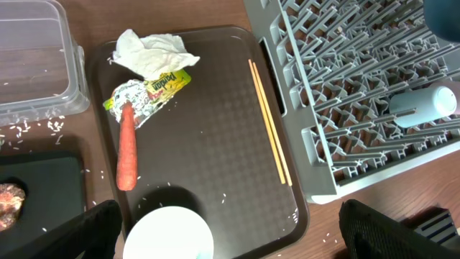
Prompt: The white bowl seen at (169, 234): how do the jaws need to move on all three axes to get there, in cm?
Response: Left by 9.3 cm; down by 22.4 cm; forward by 17.4 cm

Prompt: the brown tray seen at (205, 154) less than 60 cm from the end effector fingertips
Reply YES or NO.
Response: YES

Prompt: gripper to the carrot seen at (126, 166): go left or go right?
Response: Left

